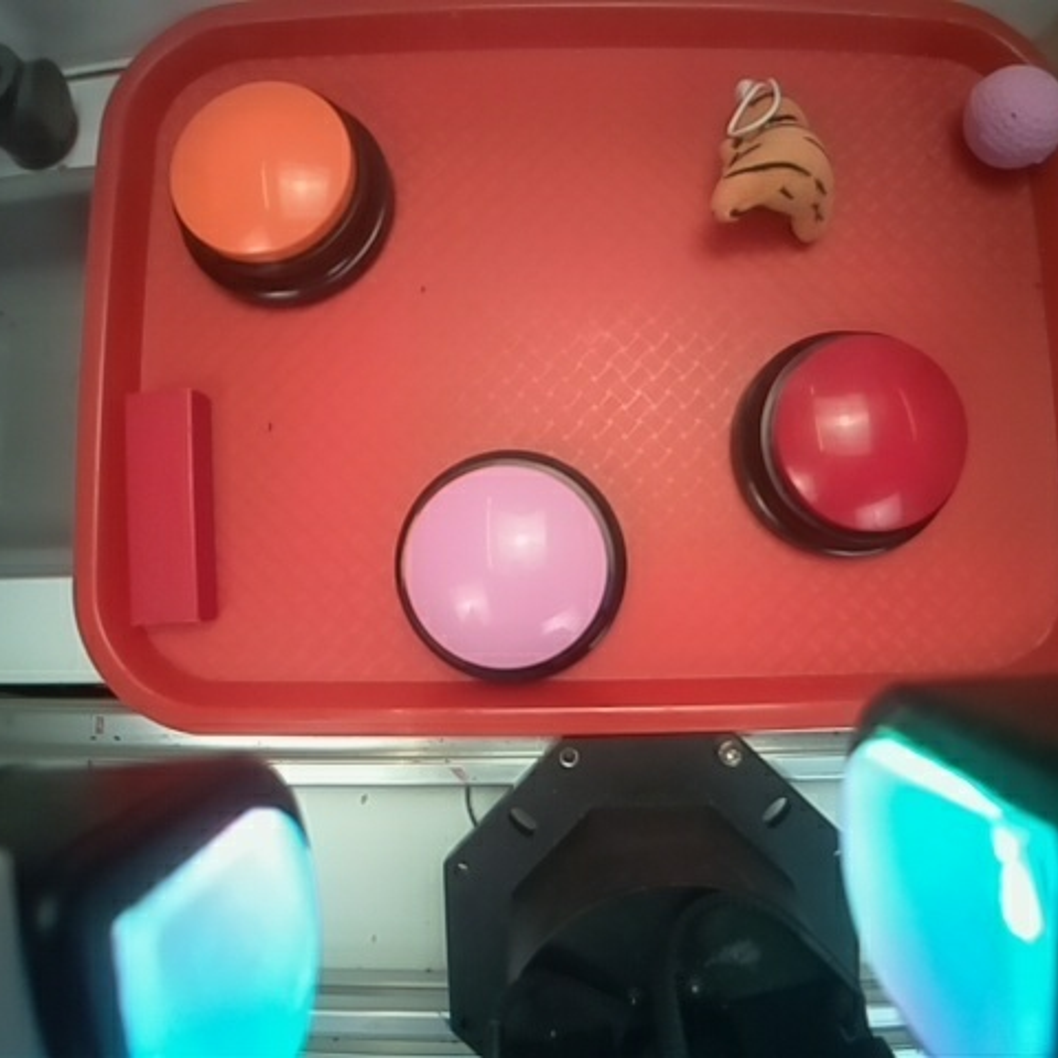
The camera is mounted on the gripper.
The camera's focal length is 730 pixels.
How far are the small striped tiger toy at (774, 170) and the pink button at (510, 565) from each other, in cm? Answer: About 16.9 centimetres
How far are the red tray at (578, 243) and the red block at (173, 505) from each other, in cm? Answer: About 19.0 centimetres
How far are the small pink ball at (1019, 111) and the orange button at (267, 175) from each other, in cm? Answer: About 29.0 centimetres
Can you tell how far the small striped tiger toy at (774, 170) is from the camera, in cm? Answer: About 25.5 centimetres
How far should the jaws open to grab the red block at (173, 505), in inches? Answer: About 1.3 inches
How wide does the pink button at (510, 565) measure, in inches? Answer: About 3.2 inches
